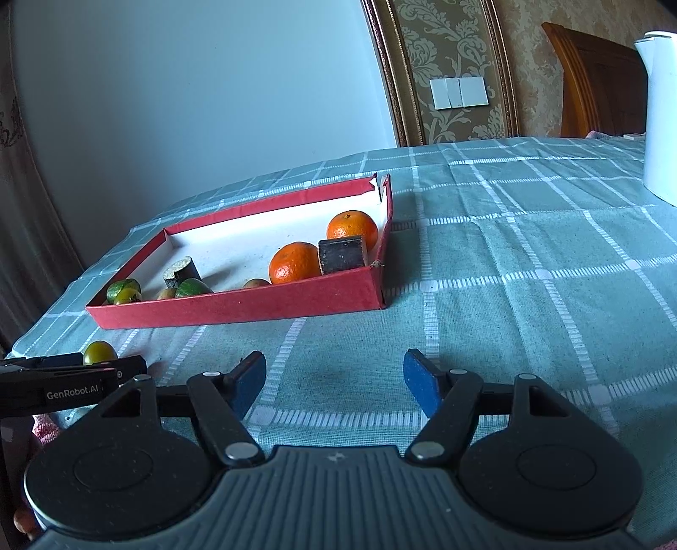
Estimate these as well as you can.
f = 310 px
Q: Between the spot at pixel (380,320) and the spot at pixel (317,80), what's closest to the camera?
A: The spot at pixel (380,320)
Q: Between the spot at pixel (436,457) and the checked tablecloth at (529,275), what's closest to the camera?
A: The spot at pixel (436,457)
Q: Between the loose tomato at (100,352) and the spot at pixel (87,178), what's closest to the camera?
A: The loose tomato at (100,352)
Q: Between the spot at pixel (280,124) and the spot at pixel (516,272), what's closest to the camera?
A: The spot at pixel (516,272)
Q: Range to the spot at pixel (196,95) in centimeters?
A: Approximately 75.0 cm
